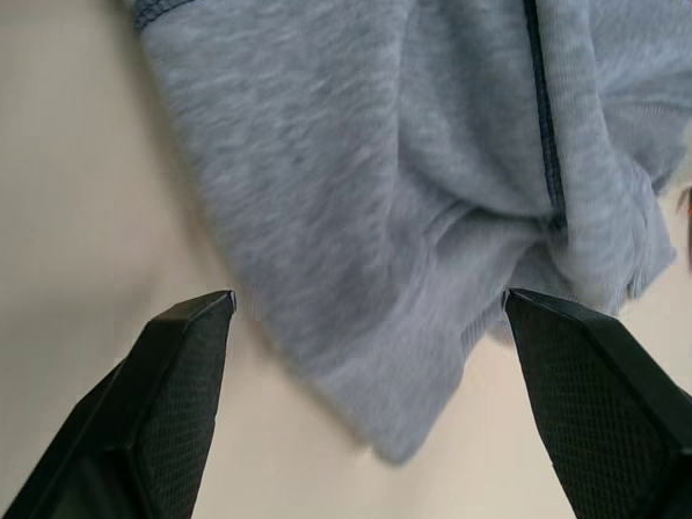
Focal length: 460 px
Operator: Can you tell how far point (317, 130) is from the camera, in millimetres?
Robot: 106 millimetres
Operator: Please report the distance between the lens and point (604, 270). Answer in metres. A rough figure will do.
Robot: 0.14 metres
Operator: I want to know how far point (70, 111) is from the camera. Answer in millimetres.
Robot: 97 millimetres
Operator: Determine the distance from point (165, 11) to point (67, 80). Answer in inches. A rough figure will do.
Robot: 1 inch
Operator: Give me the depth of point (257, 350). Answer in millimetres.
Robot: 132 millimetres
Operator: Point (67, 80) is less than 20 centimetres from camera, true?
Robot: Yes
